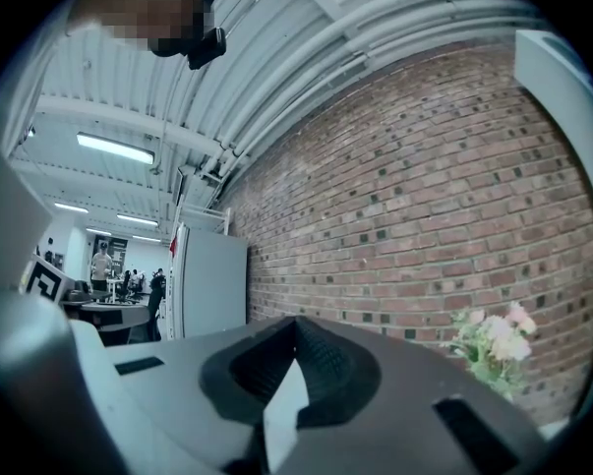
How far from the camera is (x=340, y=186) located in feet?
2.557

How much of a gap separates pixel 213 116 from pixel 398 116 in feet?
6.252

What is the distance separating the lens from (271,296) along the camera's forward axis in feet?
3.372

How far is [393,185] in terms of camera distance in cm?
57.7

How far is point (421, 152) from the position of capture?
49.3 cm

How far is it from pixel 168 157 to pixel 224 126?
1.196 meters

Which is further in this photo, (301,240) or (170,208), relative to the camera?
(170,208)

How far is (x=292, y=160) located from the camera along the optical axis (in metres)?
1.143

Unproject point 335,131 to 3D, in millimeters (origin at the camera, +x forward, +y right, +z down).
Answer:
(866, 266, -721)

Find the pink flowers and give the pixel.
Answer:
(493, 346)

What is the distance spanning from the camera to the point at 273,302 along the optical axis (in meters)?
1.002

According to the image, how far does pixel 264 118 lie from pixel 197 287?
149.5cm

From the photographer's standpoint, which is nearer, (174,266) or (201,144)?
(174,266)

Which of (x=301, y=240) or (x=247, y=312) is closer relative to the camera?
(x=301, y=240)

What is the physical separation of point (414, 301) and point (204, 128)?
8.357ft

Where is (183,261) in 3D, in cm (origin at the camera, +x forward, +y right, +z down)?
(86.3, -77.0, 15.9)

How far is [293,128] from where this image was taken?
1.243 metres

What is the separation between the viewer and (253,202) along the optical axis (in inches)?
58.76
